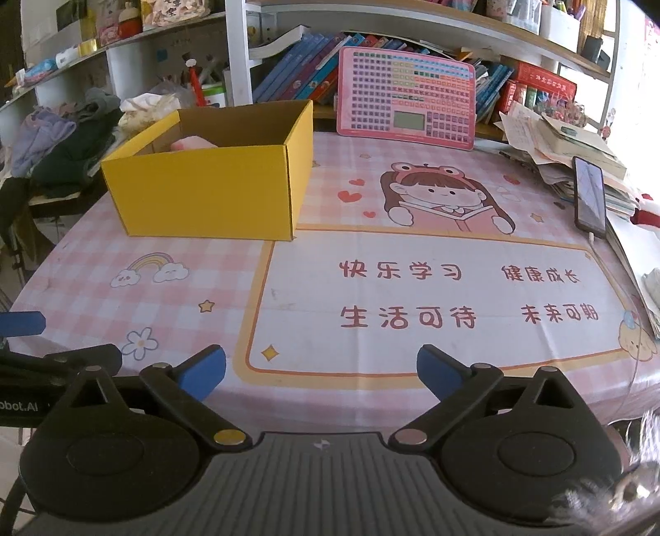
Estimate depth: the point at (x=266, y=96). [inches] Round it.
26

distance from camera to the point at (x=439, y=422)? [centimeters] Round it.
6

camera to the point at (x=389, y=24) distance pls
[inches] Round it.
25

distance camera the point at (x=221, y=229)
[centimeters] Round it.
35

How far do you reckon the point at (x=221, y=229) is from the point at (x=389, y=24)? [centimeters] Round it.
77

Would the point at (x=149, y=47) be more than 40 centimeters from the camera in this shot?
Yes.

